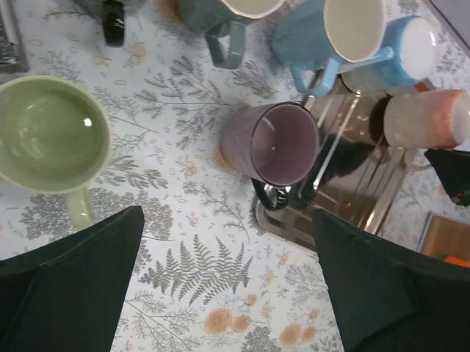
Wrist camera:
Give me the depth of the pale blue cup @ (333, 37). (in m)
0.298 m

How far must the jaws travel forward to reach the level of the green mug @ (54, 125), in m?
0.140 m

How far do I shift left or right to line up with the purple mug @ (269, 142), in m?
Right: 0.054 m

